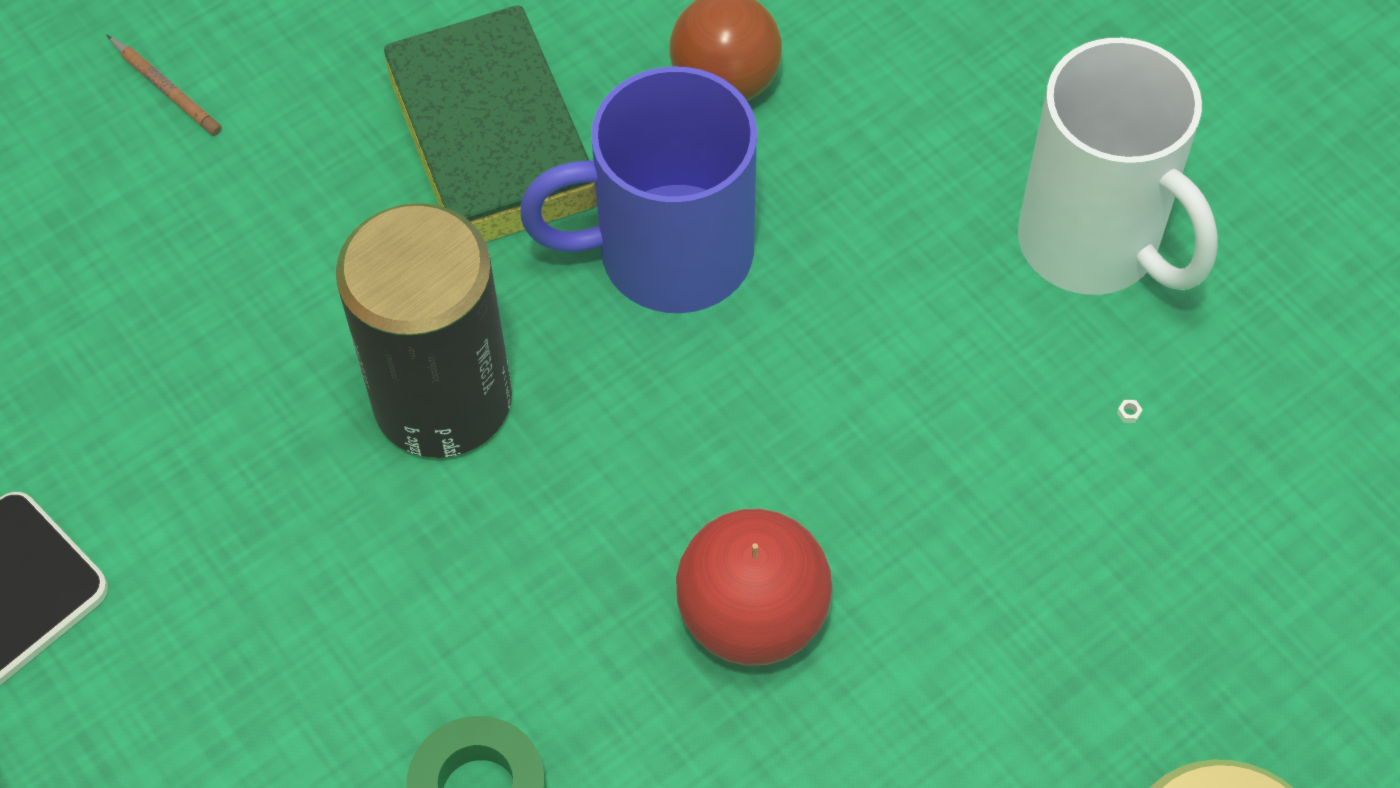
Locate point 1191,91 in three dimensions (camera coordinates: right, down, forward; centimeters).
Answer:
(22.2, -13.6, 100.5)

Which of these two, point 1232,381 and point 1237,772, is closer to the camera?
point 1237,772

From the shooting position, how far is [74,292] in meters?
1.087

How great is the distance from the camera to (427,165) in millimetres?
1097

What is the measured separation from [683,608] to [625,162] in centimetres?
23.5

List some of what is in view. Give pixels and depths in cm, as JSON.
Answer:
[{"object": "nut", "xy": [1132, 406], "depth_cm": 104.9}, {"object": "pen", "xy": [167, 87], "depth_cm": 113.8}]

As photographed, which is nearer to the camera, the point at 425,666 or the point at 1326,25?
the point at 425,666

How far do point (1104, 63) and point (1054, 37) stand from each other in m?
0.133

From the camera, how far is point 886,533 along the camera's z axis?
102.1 centimetres

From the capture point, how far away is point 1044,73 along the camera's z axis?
1.147m

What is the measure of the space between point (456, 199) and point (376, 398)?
4.81 inches

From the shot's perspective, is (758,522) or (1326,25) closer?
(758,522)

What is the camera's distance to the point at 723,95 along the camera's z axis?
40.62 inches

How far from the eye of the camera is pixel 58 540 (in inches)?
39.89

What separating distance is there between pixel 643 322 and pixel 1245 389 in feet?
0.945

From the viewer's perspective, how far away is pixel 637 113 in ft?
3.444

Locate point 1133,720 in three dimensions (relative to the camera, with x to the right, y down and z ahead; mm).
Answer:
(190, 143, 976)

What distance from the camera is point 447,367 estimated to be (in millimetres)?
967
